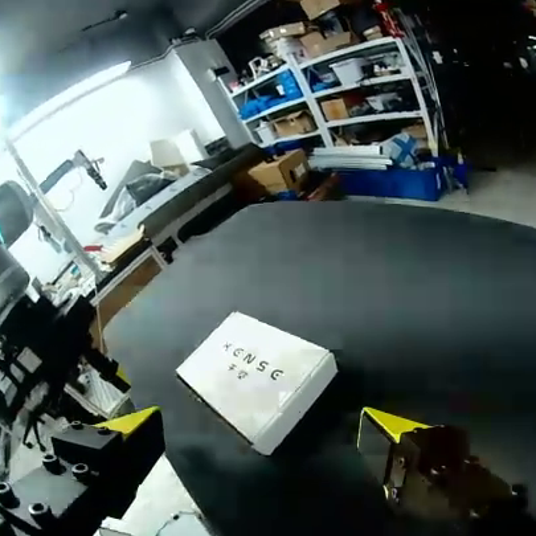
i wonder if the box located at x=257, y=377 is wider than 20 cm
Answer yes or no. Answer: no
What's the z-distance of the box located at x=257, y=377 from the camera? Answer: The depth is 35.4 cm.
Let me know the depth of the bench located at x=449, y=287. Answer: Estimated at 35.9 cm.
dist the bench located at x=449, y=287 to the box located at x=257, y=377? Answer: About 32.3 cm apart.
